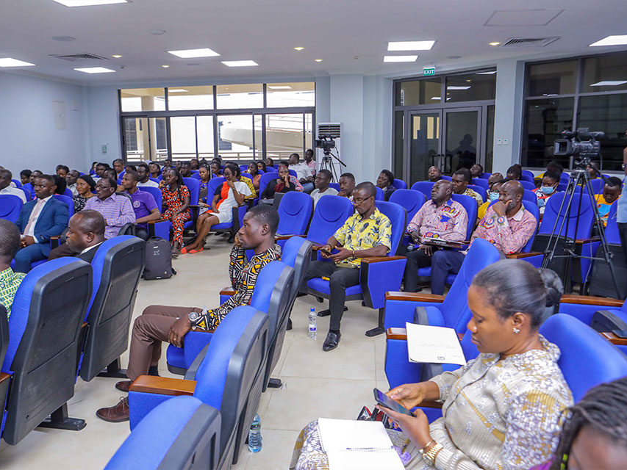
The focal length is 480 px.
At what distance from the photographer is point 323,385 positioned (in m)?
2.97

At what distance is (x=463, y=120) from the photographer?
11083 mm

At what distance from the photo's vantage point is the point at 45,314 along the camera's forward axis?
1.91 m

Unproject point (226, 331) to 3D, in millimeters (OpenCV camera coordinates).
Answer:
(-231, 255, 1269)

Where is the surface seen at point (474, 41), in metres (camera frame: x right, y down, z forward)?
(2.62, -3.16, 7.97)

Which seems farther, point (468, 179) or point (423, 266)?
point (468, 179)

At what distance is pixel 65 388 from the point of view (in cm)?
231

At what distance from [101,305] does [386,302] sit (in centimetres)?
155

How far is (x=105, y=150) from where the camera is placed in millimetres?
13633

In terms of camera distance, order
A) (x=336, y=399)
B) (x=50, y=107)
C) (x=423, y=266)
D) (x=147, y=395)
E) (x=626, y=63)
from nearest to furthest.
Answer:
(x=147, y=395), (x=336, y=399), (x=423, y=266), (x=626, y=63), (x=50, y=107)

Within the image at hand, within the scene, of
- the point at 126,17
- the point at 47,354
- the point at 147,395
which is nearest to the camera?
the point at 147,395

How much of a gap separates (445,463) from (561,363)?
1.40 ft

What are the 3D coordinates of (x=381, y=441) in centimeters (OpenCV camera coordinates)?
(21, 63, 149)

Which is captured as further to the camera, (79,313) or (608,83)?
(608,83)

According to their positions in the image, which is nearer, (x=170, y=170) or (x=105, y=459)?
(x=105, y=459)

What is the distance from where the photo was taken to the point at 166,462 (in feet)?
2.40

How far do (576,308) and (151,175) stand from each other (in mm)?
8039

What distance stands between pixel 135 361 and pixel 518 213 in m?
3.17

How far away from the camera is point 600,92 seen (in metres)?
8.93

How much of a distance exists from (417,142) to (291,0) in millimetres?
7173

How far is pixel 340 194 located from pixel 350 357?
283 cm

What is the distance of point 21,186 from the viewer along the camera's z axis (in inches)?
300

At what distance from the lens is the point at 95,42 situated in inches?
295
